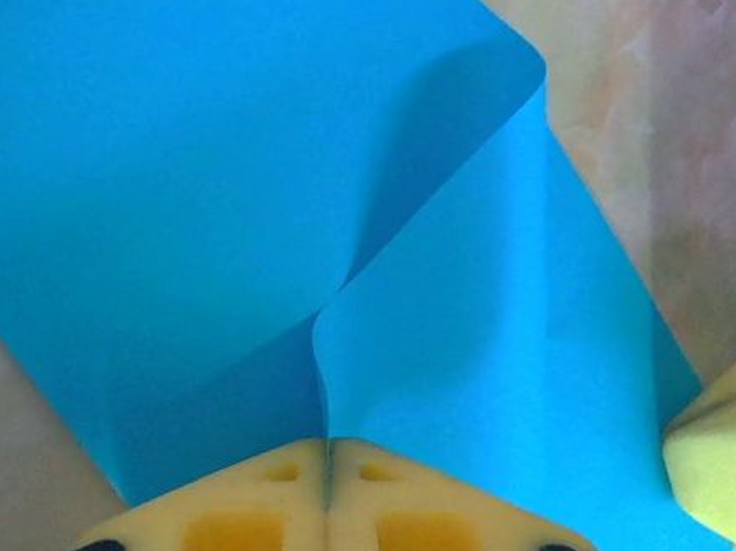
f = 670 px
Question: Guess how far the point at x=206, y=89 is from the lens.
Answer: 9.2 cm.

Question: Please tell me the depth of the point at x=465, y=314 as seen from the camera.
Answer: 11.1 cm.

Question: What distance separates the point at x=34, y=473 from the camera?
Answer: 8.2 cm.

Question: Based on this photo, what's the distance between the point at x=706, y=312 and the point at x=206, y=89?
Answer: 11.6 cm.

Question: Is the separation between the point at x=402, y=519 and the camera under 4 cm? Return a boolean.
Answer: False

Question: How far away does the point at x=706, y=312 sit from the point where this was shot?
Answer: 14.8 cm.

